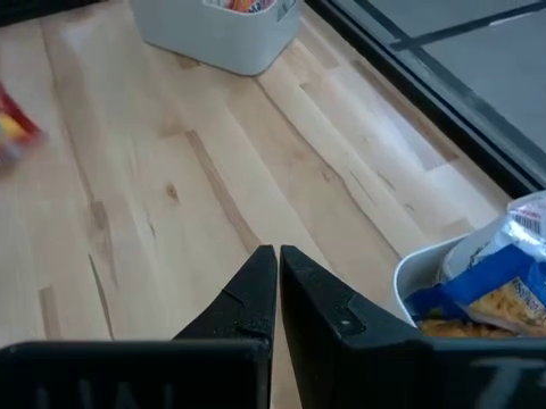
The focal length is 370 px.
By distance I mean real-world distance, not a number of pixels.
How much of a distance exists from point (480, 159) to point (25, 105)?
0.478 meters

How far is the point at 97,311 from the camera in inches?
10.76

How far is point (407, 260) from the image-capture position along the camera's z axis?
0.718 ft

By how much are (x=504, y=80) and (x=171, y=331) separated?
201.1cm

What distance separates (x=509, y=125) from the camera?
1.614 meters

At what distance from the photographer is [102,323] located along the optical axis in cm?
26.9

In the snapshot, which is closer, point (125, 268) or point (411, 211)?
point (125, 268)

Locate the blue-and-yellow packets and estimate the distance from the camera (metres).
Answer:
[523,289], 0.179 metres

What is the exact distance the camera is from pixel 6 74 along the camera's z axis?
16.50 inches

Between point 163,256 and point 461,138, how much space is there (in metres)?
0.305

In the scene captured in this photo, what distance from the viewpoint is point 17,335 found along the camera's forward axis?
260 millimetres

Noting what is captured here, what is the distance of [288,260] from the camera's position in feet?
0.305

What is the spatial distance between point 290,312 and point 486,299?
0.485 feet

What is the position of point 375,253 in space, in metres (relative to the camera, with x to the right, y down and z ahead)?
(0.084, 0.041, 0.312)

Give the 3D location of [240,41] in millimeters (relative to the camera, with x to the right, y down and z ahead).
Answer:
(-33, -166, 373)

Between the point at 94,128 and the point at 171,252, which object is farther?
the point at 94,128

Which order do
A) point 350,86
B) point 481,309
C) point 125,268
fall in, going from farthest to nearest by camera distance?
point 350,86 > point 125,268 > point 481,309

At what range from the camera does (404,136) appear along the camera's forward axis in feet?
1.268
